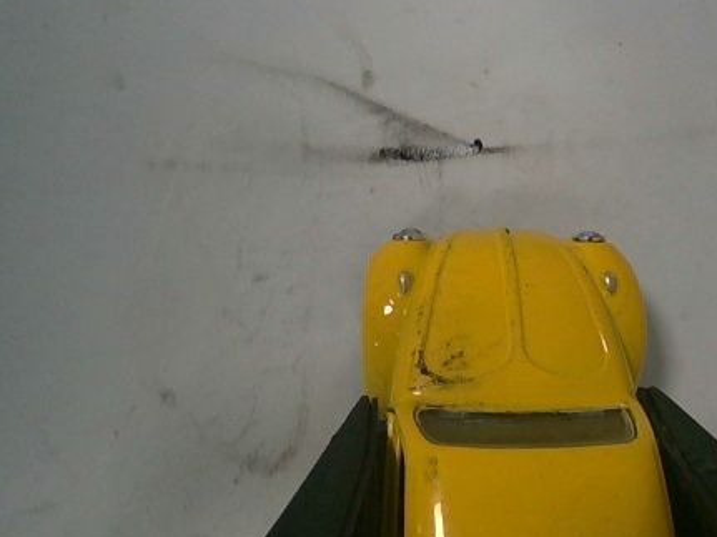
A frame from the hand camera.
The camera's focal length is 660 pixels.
Is the surface at (107, 12) at less than 4 in from the camera?
no

Is the surface at (102, 441) at less than 11 in from the camera?
yes

Is the surface at (591, 325) at less than 1.5 in from the camera?
no

